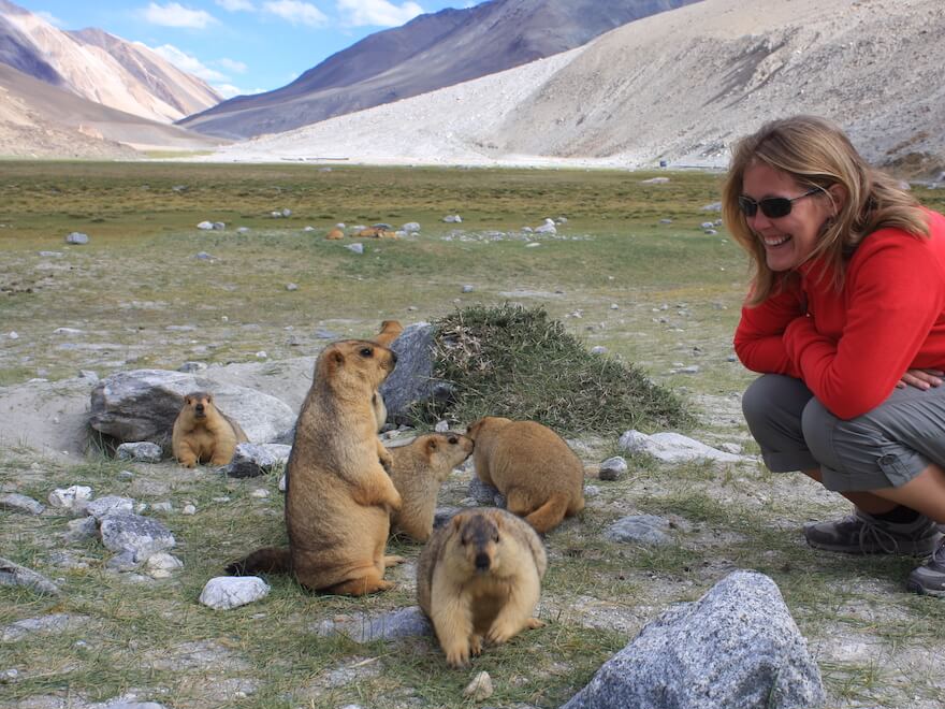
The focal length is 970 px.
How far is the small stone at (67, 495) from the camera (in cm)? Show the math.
Endpoints: (48, 500), (92, 491)
Physical size ≈ 25.9 cm
Apparent size = √((92 - 48)² + (500 - 491)²) = 45 px
Depth = focal length × physical size / apparent size = 970 × 25.9 / 45 = 558.3 cm
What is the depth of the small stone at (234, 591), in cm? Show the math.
Endpoints: (200, 593), (269, 593)
Physical size ≈ 29.8 cm
Apparent size = 269 - 200 = 69 px
Depth = focal length × physical size / apparent size = 970 × 29.8 / 69 = 418.9 cm
